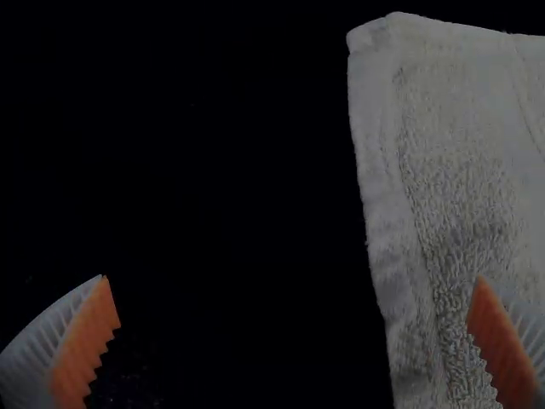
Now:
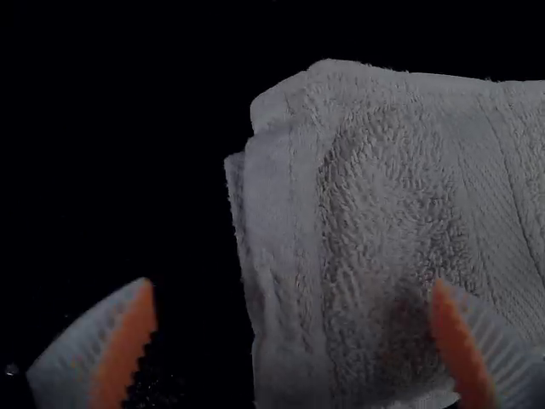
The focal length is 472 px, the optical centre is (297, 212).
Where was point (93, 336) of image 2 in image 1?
on the gripper
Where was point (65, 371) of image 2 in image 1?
on the gripper
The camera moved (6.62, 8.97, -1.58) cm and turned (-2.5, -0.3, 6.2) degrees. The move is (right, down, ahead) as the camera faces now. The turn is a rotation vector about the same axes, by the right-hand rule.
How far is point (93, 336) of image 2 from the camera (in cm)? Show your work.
Match in image 1: it moves with the camera, so can't triangulate
Estimated depth ≈ 9.6 cm
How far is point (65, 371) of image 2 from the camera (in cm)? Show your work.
Match in image 1: it moves with the camera, so can't triangulate
Estimated depth ≈ 8.5 cm
